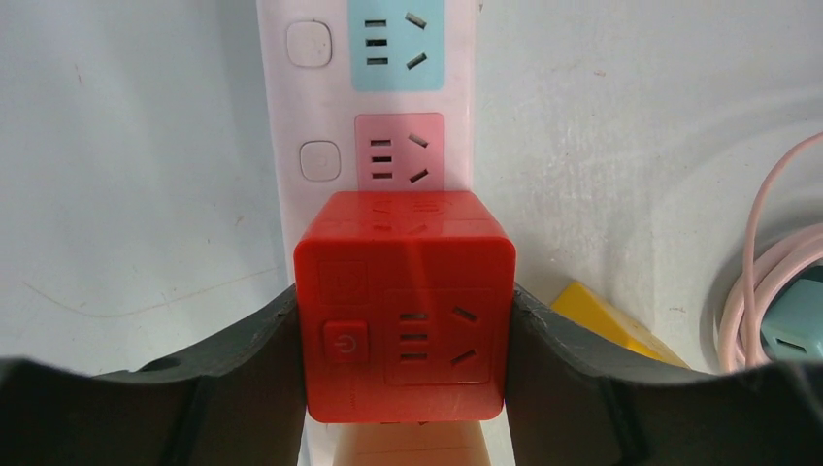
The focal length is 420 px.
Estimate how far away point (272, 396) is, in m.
0.09
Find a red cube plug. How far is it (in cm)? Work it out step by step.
Location: (404, 254)
Endpoints: (299, 307), (510, 306)
Apparent size = sqrt((510 - 299)^2 + (307 - 306)^2) = 211 px
Actual size: about 5.7 cm
Distance = focal length * actual size / apparent size = 420 * 5.7 / 211 = 11.3 cm
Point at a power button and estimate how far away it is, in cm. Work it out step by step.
Location: (344, 332)
Endpoints: (324, 341), (368, 341)
Apparent size = 368 - 324 = 44 px
Actual size: about 1.2 cm
Distance = focal length * actual size / apparent size = 420 * 1.2 / 44 = 11.5 cm
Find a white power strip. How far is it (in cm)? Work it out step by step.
Location: (370, 58)
Endpoints: (273, 140), (472, 140)
Apparent size = 472 - 273 = 199 px
Actual size: about 7.4 cm
Distance = focal length * actual size / apparent size = 420 * 7.4 / 199 = 15.6 cm
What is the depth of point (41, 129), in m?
0.18
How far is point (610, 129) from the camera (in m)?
0.19
